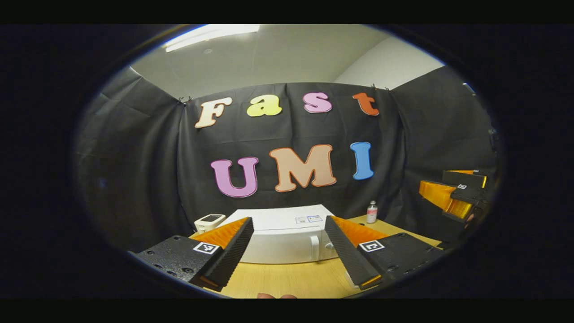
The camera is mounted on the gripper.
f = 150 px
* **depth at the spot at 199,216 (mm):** 745
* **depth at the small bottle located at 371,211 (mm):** 600
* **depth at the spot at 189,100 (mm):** 728
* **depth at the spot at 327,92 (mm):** 750
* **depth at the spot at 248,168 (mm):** 742
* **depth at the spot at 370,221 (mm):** 597
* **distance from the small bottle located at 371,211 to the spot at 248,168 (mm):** 699
